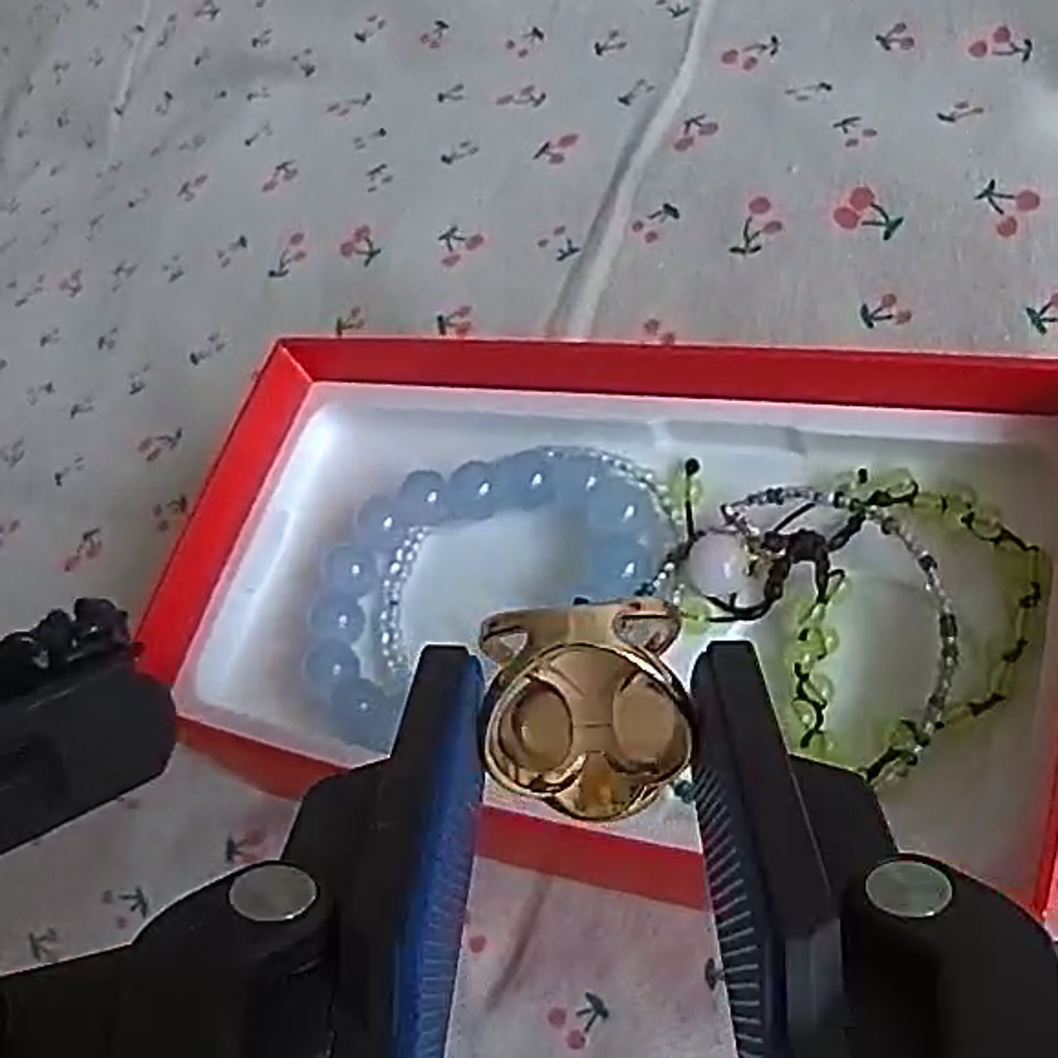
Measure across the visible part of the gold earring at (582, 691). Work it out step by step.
Physical span ≈ 2.6 cm
Endpoints: (575, 606), (594, 822)
Apparent span = √((594 − 575)² + (822 − 606)²) = 217 px
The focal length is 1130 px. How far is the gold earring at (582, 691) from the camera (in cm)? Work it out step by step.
Distance = focal length × physical span / apparent span = 1130 × 2.6 / 217 = 13.5 cm
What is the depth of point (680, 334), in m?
0.275
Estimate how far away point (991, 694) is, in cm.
16.7
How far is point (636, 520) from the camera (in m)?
0.206
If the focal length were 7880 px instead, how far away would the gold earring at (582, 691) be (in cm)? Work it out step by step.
Distance = focal length × physical span / apparent span = 7880 × 2.6 / 217 = 94.4 cm
